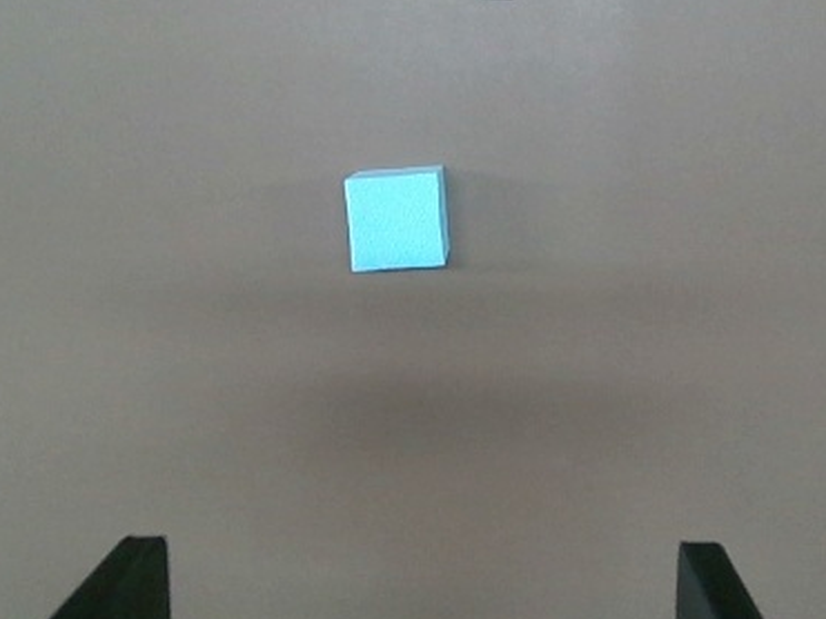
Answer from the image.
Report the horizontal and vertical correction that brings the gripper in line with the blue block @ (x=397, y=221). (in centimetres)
left: 4.3 cm; up: 3.5 cm
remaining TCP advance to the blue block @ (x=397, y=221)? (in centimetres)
38.8 cm
